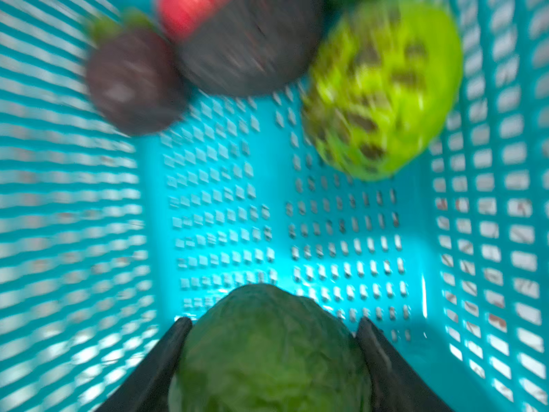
The spot at [328, 177] appears at a camera distance of 0.16 meters.
Of the pair the spot at [236, 198] and the spot at [403, 74], the one farther out is the spot at [236, 198].
The camera sees the spot at [500, 48] at a depth of 0.10 meters.
From where the picture was taken, the spot at [158, 75] is about 0.13 meters away.
